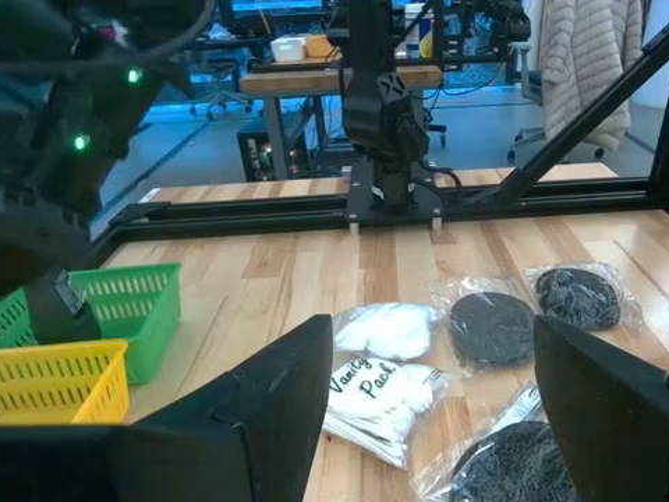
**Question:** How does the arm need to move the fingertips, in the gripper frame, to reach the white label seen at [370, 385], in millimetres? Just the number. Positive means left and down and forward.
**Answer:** (32, 145, 178)

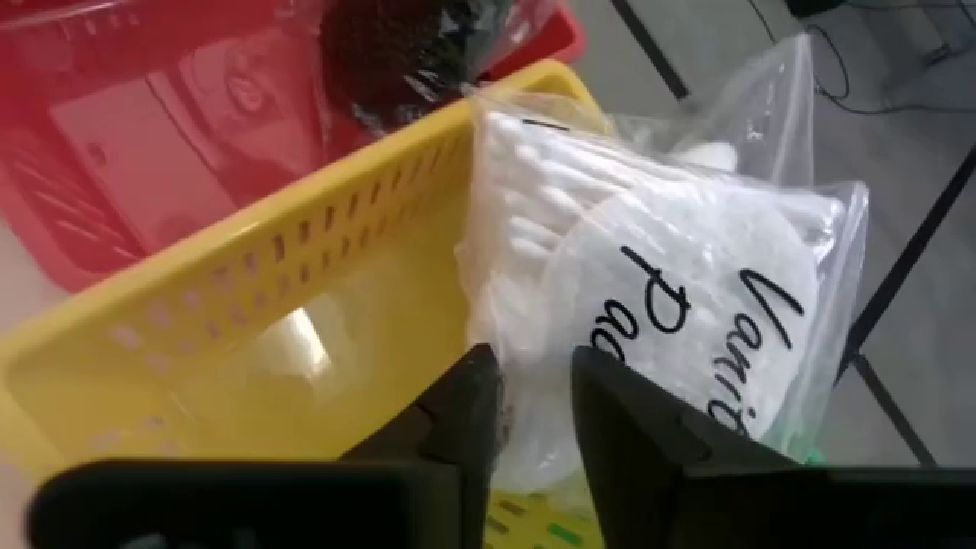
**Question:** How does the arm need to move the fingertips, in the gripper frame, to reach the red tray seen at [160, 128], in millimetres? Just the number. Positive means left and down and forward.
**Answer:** (112, -45, 63)

